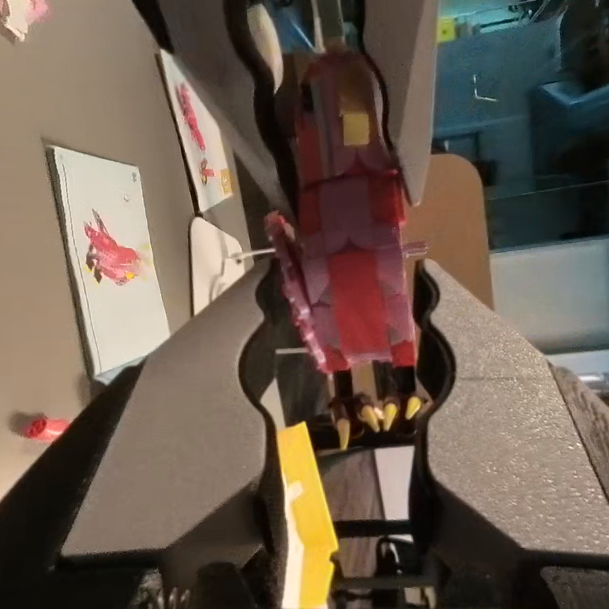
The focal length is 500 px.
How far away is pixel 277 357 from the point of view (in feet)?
9.546

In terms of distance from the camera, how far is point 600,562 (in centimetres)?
5.8

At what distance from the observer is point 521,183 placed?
4.695m

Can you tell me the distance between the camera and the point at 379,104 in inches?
5.95

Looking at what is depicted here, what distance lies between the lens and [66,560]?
0.215 ft

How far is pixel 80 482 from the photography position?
0.076 m

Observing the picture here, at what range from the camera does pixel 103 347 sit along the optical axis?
0.465m
